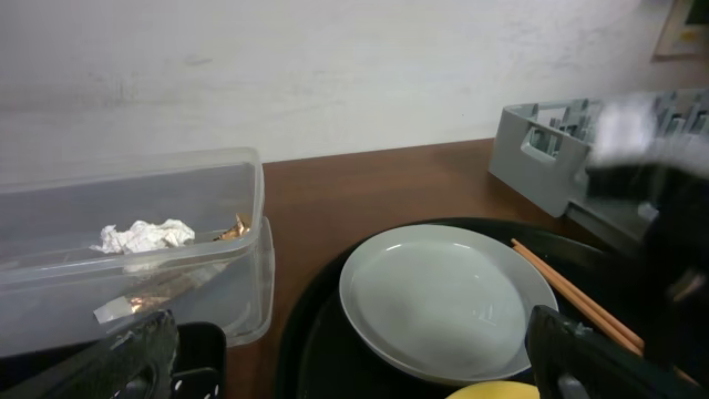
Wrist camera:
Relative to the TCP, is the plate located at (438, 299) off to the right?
yes

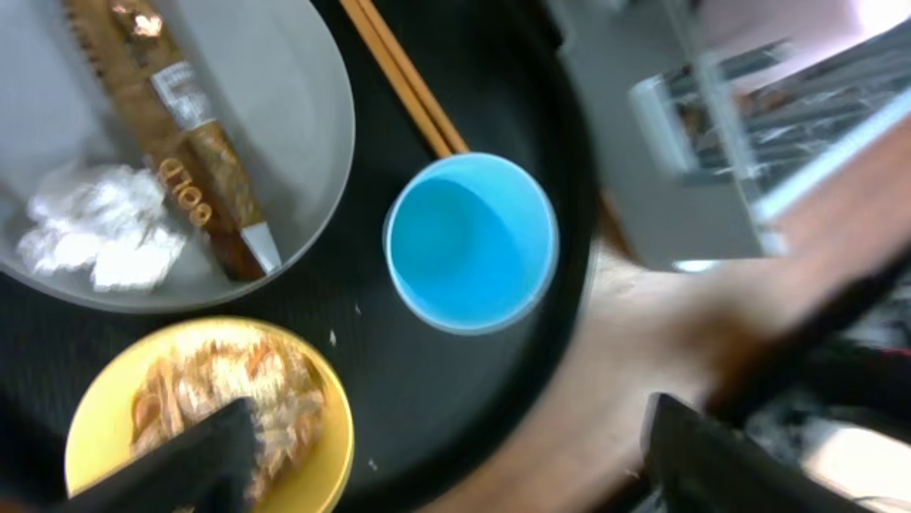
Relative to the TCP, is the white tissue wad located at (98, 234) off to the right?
no

